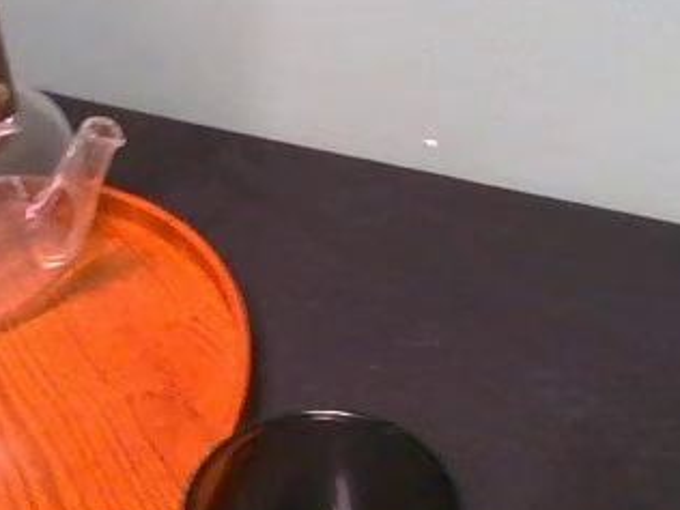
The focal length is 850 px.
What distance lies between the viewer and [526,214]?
1.416 feet

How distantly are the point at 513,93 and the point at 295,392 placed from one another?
0.669 ft

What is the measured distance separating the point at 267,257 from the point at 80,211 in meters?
0.098

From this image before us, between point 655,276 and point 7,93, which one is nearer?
point 7,93

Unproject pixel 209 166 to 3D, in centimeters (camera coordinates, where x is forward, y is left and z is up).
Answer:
(49.3, 7.6, 5.1)

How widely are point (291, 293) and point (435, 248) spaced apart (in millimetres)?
75

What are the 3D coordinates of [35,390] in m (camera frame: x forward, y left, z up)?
(0.317, 0.118, -0.052)

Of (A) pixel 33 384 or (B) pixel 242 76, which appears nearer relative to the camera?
(A) pixel 33 384

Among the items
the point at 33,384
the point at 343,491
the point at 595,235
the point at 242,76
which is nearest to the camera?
the point at 343,491

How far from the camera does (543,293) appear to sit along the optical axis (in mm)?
371

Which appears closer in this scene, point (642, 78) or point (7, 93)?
point (7, 93)

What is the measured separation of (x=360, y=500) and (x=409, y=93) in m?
0.278

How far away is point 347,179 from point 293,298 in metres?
0.116

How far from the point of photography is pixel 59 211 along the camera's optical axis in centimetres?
33.5

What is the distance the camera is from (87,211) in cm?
34.2

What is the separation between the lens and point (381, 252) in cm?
40.3

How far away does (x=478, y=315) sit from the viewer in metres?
0.358

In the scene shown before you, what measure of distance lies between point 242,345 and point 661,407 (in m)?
0.154

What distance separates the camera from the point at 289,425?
0.229m

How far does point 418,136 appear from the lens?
1.562 feet

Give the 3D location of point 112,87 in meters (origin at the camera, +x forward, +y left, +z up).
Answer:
(0.577, 0.156, 0.115)

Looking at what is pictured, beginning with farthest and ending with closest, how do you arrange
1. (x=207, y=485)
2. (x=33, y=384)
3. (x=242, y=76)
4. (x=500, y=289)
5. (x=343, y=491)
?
(x=242, y=76) → (x=500, y=289) → (x=33, y=384) → (x=343, y=491) → (x=207, y=485)

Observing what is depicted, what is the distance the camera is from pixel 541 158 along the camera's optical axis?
44.6cm
